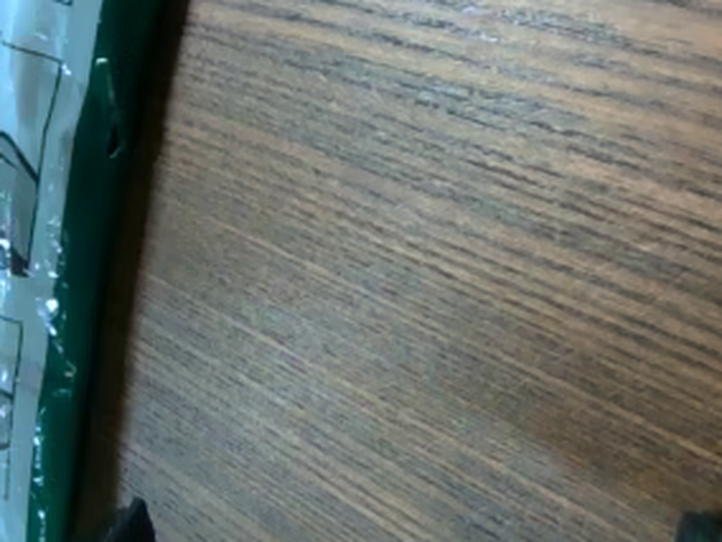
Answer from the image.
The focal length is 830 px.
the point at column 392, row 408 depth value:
12.0 centimetres
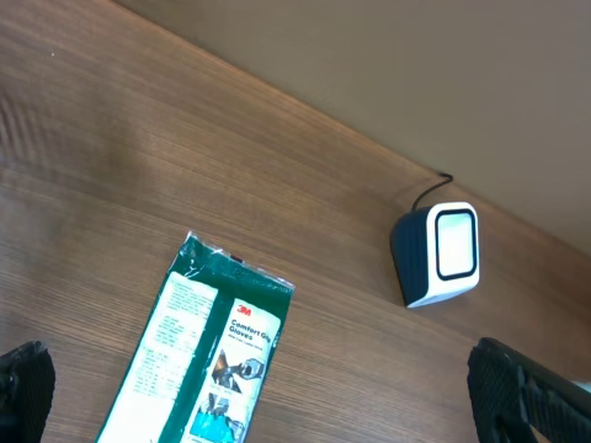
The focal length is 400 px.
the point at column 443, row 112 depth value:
53.9 centimetres
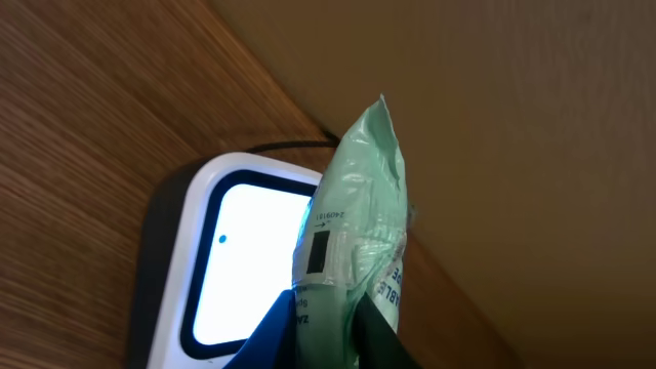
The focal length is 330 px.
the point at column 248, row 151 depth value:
25.4 centimetres
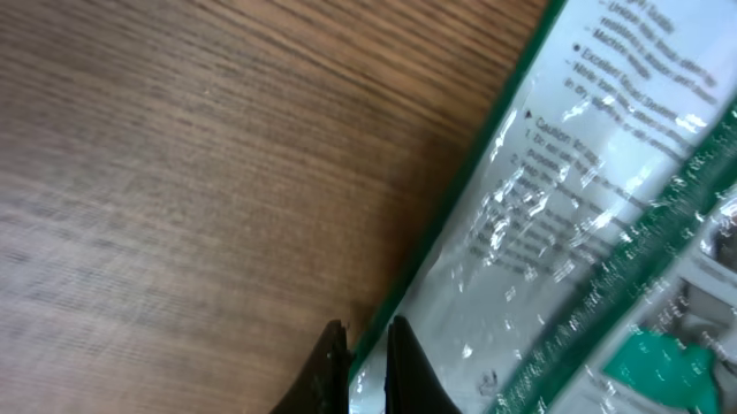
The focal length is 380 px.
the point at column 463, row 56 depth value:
10.1 centimetres
